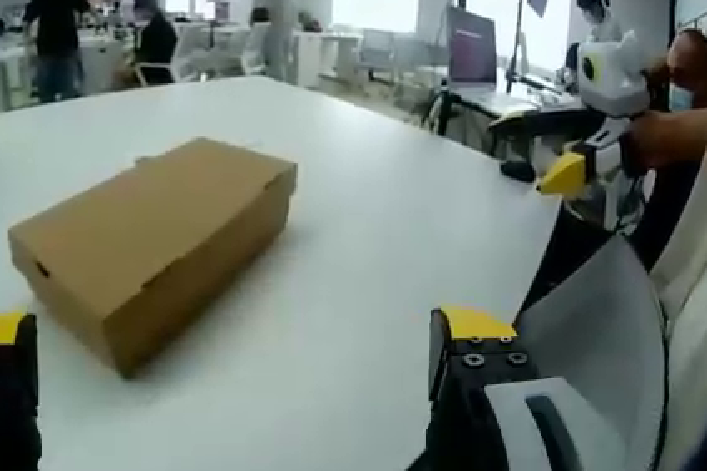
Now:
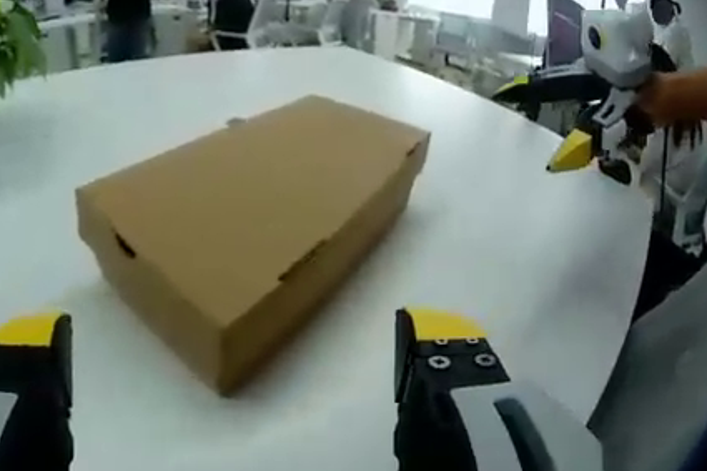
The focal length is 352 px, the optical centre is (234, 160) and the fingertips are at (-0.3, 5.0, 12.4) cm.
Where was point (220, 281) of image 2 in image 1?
[104, 288]
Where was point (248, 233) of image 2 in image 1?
[127, 256]
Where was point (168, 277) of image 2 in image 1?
[71, 287]
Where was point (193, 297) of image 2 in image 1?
[86, 300]
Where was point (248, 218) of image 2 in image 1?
[128, 245]
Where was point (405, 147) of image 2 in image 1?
[265, 180]
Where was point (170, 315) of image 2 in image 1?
[75, 316]
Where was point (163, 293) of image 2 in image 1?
[69, 301]
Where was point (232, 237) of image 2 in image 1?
[115, 259]
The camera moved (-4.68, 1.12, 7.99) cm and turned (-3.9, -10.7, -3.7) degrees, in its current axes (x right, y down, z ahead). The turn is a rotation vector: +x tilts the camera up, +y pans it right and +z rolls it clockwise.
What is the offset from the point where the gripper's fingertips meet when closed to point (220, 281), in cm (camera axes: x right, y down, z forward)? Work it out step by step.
Match in image 1: (104, 288)
Lens distortion: too large to triangulate
Depth ~ 16.5 cm
Right of the camera ~ -0.7 cm
Down from the camera ~ 5.9 cm
From the fingertips = (right, down, depth) - fingertips = (-0.7, 5.9, 16.5) - (-0.3, 5.0, 12.4) = (-0.4, 0.9, 4.1) cm
Between the fingers? no
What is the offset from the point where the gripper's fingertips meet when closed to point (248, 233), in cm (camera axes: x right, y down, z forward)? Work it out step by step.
Match in image 1: (127, 256)
Lens distortion: too large to triangulate
Depth ~ 19.7 cm
Right of the camera = (x - centre x) * depth / focal length = (248 - 234) * 19.7 / 352 = 0.8 cm
Down from the camera = (y - centre y) * depth / focal length = (233 - 160) * 19.7 / 352 = 4.1 cm
From the fingertips = (right, down, depth) - fingertips = (0.8, 4.1, 19.7) - (-0.3, 5.0, 12.4) = (1.1, -0.9, 7.3) cm
Between the fingers? no
